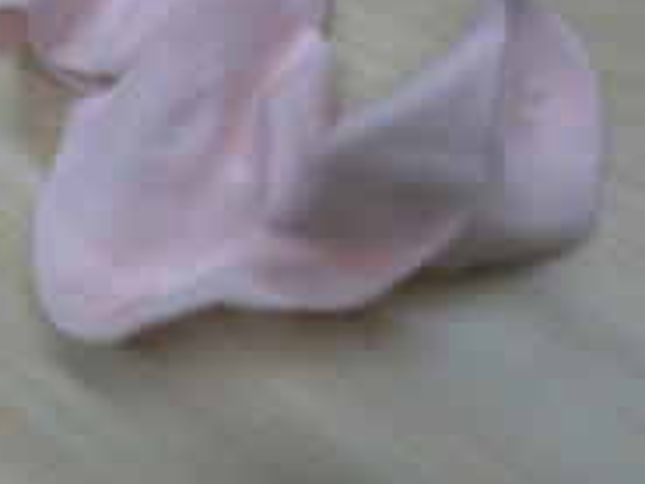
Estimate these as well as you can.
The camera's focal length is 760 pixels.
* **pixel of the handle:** Not found
* **direct distance the surface at (460, 429)–the surface at (229, 313):** 53 millimeters
* **the surface at (85, 268) distance from lens:** 167 millimeters
* **camera range to the pink cloth at pixel (268, 145):** 170 millimeters
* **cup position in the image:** Not found
